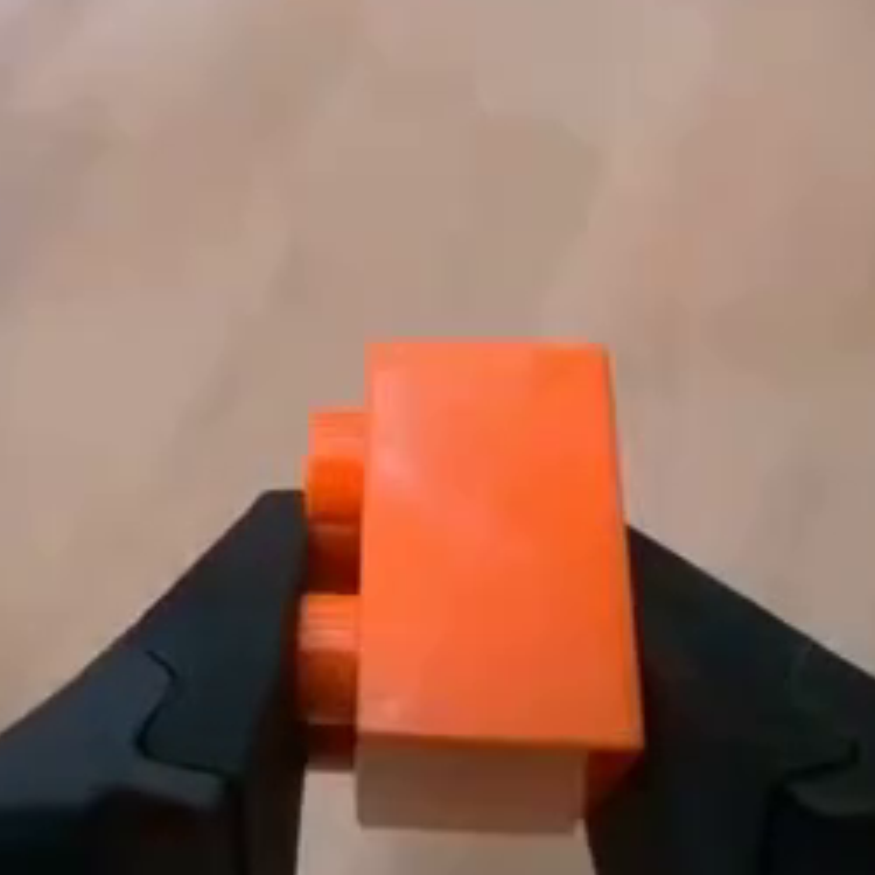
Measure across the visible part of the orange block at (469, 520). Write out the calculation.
Real size ≈ 3.8 cm
Endpoints: (469, 344), (469, 831)
Size in the image = 831 − 344 = 487 px
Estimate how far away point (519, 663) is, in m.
0.077
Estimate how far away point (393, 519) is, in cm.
8.4
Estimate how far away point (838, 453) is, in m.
0.155
